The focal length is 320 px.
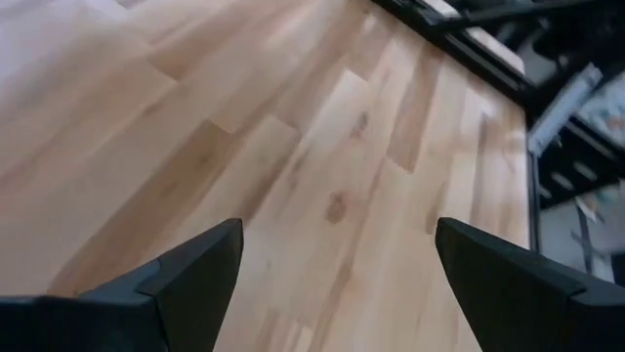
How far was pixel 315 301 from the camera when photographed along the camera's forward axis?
259 millimetres

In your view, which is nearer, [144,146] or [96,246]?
[96,246]

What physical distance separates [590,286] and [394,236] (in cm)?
26.4

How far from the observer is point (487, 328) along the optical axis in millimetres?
81

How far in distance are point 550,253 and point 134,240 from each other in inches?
84.60

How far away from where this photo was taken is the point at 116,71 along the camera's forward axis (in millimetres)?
285

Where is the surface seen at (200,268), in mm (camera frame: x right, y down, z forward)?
(-27, 21, 75)

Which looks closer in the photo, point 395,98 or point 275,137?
point 275,137

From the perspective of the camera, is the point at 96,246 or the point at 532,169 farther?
the point at 532,169

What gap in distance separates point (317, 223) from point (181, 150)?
0.138 metres

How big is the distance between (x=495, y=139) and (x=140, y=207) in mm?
486

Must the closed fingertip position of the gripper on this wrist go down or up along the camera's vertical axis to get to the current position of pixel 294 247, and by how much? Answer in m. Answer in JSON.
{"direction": "down", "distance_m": 0.040}

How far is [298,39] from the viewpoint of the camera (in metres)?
0.410

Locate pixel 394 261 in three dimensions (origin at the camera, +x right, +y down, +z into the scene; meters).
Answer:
(0.077, 0.080, 0.307)

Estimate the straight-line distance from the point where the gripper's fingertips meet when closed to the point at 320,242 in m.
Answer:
0.180

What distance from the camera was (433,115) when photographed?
0.447 metres

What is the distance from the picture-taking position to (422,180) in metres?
0.376

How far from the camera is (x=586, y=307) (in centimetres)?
5.5

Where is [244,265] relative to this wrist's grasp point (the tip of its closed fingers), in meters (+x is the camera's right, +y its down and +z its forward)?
(-0.065, 0.049, 0.141)

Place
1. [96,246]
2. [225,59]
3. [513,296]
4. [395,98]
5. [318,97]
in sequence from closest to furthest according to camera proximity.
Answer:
[513,296] < [96,246] < [225,59] < [318,97] < [395,98]

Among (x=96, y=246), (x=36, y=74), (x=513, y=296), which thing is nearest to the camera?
(x=513, y=296)

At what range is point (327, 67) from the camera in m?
0.405

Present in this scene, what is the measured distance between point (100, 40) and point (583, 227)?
2635 millimetres

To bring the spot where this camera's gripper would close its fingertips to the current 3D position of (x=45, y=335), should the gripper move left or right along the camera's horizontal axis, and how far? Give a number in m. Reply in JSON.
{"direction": "left", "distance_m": 0.042}

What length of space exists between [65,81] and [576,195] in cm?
84.4

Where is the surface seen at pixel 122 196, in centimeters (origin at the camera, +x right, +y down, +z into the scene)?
(-14.5, 1.3, 23.8)

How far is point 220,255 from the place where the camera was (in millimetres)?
86
